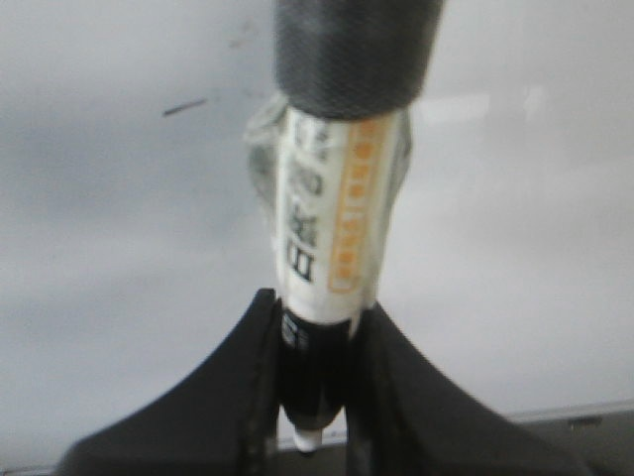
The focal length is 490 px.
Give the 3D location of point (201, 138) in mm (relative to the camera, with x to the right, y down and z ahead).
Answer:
(-28, -19, 116)

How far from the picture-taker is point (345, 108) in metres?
0.063

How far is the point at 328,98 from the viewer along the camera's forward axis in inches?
2.45

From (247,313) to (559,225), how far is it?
0.104 m

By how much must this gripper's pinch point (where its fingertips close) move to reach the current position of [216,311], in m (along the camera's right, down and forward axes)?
(-0.036, 0.001, 0.061)

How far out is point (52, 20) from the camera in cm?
9.2

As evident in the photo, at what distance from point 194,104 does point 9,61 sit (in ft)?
0.119

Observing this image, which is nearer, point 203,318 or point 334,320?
point 334,320

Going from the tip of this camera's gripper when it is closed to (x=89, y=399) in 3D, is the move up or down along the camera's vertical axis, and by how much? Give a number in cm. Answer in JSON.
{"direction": "down", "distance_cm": 5.2}

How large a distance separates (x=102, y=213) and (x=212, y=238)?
0.100ft

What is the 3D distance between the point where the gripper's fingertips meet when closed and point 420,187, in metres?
0.053

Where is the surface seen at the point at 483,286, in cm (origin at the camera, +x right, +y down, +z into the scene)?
(6.0, 2.4, 17.6)

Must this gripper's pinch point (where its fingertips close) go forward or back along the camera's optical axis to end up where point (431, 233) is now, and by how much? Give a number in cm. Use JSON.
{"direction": "forward", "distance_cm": 3.4}

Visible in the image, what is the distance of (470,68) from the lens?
0.349ft

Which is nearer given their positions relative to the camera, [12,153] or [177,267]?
[12,153]

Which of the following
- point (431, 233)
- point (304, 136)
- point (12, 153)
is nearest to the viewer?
point (304, 136)

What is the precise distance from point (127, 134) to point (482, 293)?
0.132 metres

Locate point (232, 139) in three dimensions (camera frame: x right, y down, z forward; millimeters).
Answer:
(-20, -19, 117)

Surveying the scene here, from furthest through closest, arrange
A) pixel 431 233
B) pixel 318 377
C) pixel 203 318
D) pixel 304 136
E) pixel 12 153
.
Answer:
pixel 203 318
pixel 431 233
pixel 12 153
pixel 318 377
pixel 304 136

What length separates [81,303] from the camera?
168 millimetres

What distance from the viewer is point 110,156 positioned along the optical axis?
0.119 meters

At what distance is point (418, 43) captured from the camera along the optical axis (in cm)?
6.0

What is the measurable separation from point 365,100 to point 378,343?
46 millimetres

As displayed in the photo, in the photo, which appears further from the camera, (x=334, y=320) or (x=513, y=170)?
(x=513, y=170)

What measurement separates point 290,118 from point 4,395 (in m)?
0.224

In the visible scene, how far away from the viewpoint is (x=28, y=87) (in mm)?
103

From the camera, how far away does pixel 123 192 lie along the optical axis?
0.421ft
